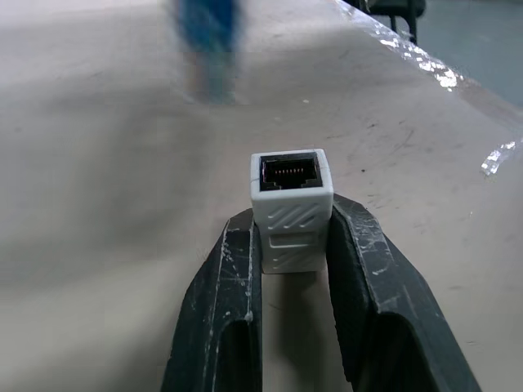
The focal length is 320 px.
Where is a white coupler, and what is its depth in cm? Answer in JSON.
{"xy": [292, 208], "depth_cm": 8.0}
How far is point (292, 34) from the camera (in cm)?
22.3
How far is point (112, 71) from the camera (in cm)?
19.1
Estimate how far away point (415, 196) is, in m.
0.117
